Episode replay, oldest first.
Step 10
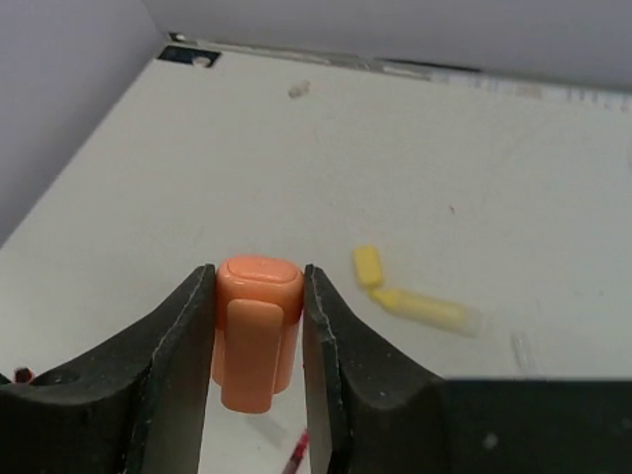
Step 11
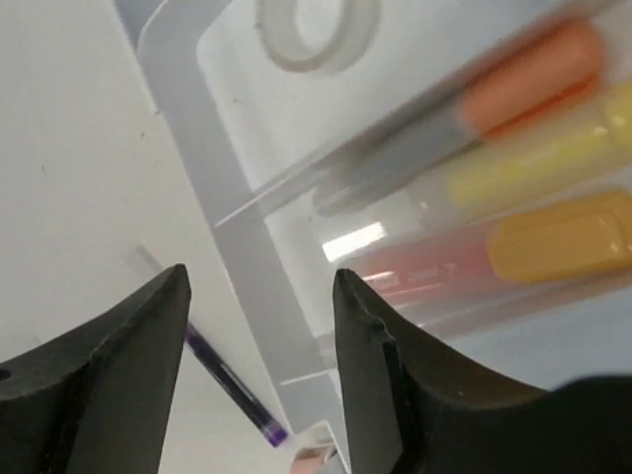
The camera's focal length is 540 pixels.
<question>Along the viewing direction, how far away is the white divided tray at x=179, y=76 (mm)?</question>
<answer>~273 mm</answer>
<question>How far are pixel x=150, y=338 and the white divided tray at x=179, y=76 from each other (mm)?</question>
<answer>~198 mm</answer>
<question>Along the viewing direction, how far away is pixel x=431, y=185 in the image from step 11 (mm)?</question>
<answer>~207 mm</answer>
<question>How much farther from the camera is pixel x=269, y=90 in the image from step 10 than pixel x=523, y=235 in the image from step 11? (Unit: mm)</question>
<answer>527 mm</answer>
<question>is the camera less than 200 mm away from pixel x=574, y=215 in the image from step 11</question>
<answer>yep</answer>
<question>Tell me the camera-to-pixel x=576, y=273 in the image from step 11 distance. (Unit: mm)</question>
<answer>~175 mm</answer>
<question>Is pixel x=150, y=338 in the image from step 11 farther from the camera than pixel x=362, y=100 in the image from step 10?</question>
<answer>nope</answer>
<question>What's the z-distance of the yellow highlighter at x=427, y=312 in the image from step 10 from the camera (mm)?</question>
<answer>~490 mm</answer>
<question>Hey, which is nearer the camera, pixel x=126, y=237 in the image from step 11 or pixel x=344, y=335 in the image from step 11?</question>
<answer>pixel x=344, y=335 in the image from step 11</answer>
